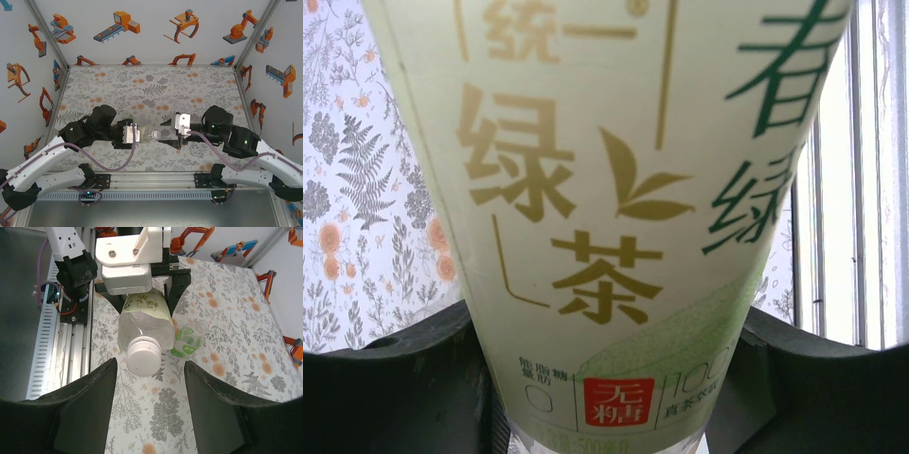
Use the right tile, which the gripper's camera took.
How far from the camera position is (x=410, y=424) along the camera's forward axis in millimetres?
62

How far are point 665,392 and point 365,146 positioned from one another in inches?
21.13

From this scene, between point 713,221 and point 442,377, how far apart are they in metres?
0.059

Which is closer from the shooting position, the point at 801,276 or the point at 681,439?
the point at 681,439

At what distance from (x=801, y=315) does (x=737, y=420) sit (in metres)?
0.269

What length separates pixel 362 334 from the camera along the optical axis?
1.616 ft

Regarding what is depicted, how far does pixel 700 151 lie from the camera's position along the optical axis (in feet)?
0.155

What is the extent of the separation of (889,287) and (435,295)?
1.514ft

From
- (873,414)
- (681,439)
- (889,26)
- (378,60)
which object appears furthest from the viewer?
(378,60)

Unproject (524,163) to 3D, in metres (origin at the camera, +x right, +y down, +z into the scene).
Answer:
(-0.010, -0.008, 0.048)

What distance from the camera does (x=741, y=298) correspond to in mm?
68

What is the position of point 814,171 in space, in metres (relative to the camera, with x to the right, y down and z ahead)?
(0.180, -0.049, 0.312)

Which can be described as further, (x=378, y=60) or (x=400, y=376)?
(x=378, y=60)

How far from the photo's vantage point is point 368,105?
477mm

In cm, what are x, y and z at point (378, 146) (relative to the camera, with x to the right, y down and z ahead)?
(-28.7, -10.5, 47.2)

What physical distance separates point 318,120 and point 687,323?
24.61 inches

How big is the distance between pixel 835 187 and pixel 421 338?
0.333 metres

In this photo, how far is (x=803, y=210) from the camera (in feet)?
1.038

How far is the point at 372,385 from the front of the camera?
2.12 inches

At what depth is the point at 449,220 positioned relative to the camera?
0.199ft

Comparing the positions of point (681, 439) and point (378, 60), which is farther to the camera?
point (378, 60)

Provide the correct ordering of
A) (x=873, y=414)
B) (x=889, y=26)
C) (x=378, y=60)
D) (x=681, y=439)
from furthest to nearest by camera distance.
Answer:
(x=378, y=60)
(x=889, y=26)
(x=681, y=439)
(x=873, y=414)

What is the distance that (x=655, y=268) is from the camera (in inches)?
2.22
